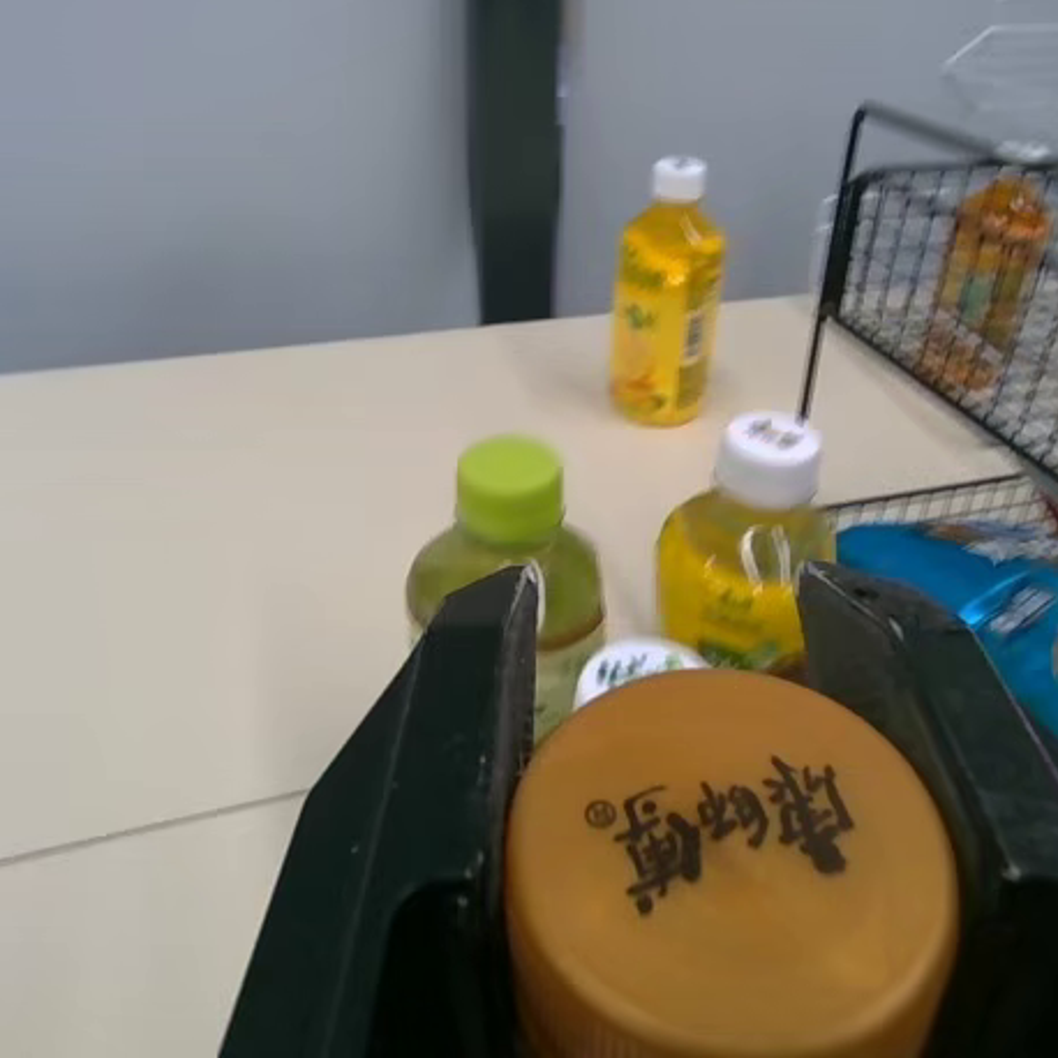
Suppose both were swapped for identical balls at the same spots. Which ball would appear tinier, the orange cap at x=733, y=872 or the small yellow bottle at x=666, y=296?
The small yellow bottle.
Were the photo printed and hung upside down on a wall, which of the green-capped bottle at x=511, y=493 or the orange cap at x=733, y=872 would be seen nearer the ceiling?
The orange cap.
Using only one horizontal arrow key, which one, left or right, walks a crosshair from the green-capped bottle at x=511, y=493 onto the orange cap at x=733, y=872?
Right.
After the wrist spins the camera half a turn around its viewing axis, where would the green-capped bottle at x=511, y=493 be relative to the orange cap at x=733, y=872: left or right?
Right.
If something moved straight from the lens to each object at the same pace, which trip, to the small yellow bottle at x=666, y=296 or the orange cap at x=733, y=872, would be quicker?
The orange cap.
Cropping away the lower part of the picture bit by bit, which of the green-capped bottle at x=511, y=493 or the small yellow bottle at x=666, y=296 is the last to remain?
The small yellow bottle.
